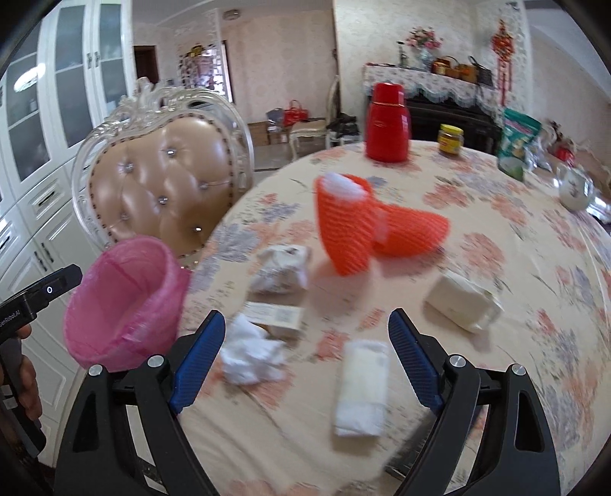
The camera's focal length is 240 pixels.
Operator: Could you estimate how far the point at (338, 243) is from the camera?
[A] 26.9 centimeters [B] 13.3 centimeters [C] 110.3 centimeters [D] 54.5 centimeters
Robot: [A] 26.9 centimeters
Operator: how far is the point at (361, 74) from the point at (214, 123) in real life
[A] 237.4 centimeters [B] 414.3 centimeters
Robot: [A] 237.4 centimeters
Operator: Which is nearer to us in this shot, the point at (286, 283) or the point at (214, 123)?
[A] the point at (214, 123) [B] the point at (286, 283)
Robot: [B] the point at (286, 283)
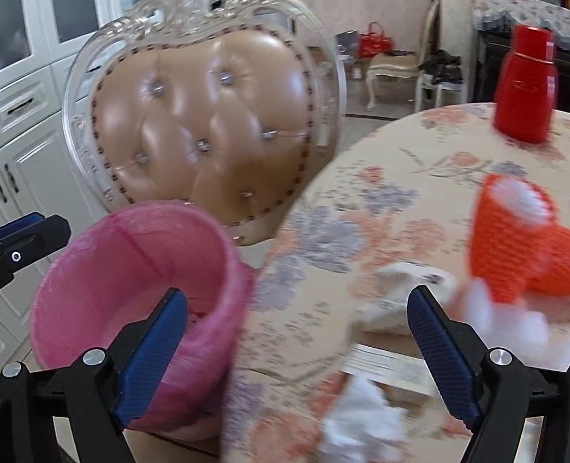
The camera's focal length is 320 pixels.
Operator: Could you estimate how far the point at (472, 55) is from the camera?
[A] 124.3 centimeters [B] 190.9 centimeters
Robot: [B] 190.9 centimeters
Operator: how far is the point at (472, 55) from the point at (141, 3) in real life
[A] 443.2 centimeters [B] 245.4 centimeters
Robot: [B] 245.4 centimeters
Operator: Which is nearer to us in this shot, the point at (451, 287) or the point at (113, 121)?
[A] the point at (113, 121) [B] the point at (451, 287)
Robot: [B] the point at (451, 287)
